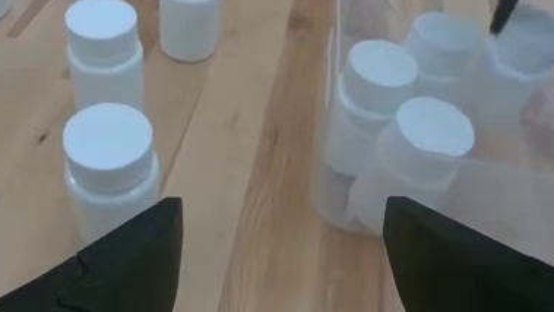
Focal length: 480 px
- farther from viewpoint the spot at pixel (95, 303) vs the spot at pixel (193, 173): the spot at pixel (193, 173)
